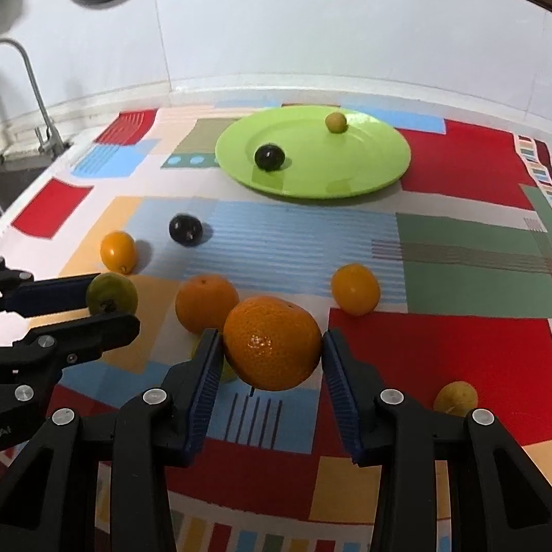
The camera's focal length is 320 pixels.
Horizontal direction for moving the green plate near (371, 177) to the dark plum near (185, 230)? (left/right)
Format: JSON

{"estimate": "left"}

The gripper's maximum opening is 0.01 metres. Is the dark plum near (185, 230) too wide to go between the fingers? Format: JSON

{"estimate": true}

